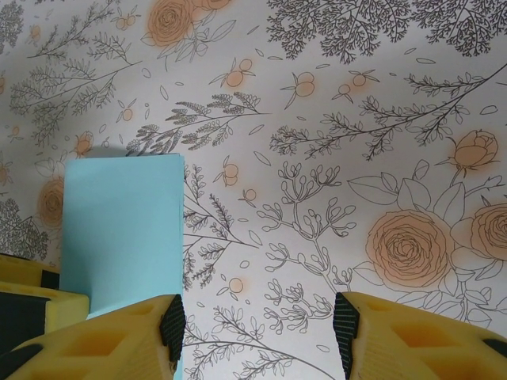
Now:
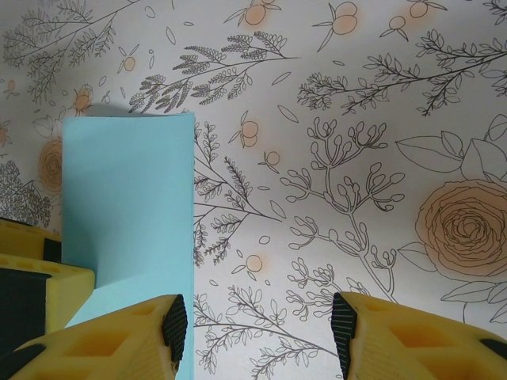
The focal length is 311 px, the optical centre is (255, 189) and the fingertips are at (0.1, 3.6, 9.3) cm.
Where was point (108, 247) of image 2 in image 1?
[104, 276]
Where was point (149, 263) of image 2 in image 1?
[142, 289]
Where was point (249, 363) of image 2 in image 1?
[233, 377]
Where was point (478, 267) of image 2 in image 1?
[414, 280]
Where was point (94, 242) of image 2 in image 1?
[89, 271]
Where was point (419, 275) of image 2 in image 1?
[370, 289]
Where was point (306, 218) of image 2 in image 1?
[278, 245]
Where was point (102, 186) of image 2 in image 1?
[100, 220]
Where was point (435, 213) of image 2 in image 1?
[380, 237]
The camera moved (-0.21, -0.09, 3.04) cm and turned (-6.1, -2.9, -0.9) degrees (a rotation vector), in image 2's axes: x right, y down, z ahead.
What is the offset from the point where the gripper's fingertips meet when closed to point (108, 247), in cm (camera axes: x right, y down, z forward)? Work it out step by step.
Match in image 1: (104, 276)
Lens distortion: small
Without the rotation = (104, 276) rotated by (6.1, 2.9, 0.9) degrees = (125, 238)
Parallax in x = 125 - 108 = 17 px
Pixels from centre = 125 - 255 = -130 px
Depth = (focal length * move right - pixels from centre * move ahead) / parallax = (311 * (-0.21) - (-130) * 3.04) / 17 = (-65.31 - (-395.2)) / 17 = 329.89 / 17 = 19.4 cm
Right of the camera = (x - centre x) * depth / focal length = (108 - 255) * 19.4 / 311 = -9.2 cm
Down from the camera = (y - centre y) * depth / focal length = (247 - 189) * 19.4 / 311 = 3.6 cm
From the fingertips = (right, down, depth) - fingertips = (-9.2, 3.6, 19.4) - (0.1, 3.6, 9.3) = (-9.3, 0.0, 10.1) cm
If I closed now, would that point be between the fingertips? no
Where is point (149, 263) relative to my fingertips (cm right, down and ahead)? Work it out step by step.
Match in image 1: (142, 289)
Lens distortion: small
Without the rotation = (142, 289) rotated by (6.1, 2.9, 0.9) degrees = (161, 251)
Parallax in x = 161 - 149 = 12 px
Pixels from centre = 161 - 255 = -94 px
Depth = (focal length * move right - pixels from centre * move ahead) / parallax = (311 * (-0.21) - (-94) * 3.04) / 12 = (-65.31 - (-285.76)) / 12 = 220.45 / 12 = 18.4 cm
Right of the camera = (x - centre x) * depth / focal length = (149 - 255) * 18.4 / 311 = -6.3 cm
Down from the camera = (y - centre y) * depth / focal length = (263 - 189) * 18.4 / 311 = 4.4 cm
From the fingertips = (right, down, depth) - fingertips = (-6.3, 4.4, 18.4) - (0.1, 3.6, 9.3) = (-6.4, 0.8, 9.1) cm
If I closed now, would that point be between the fingertips? no
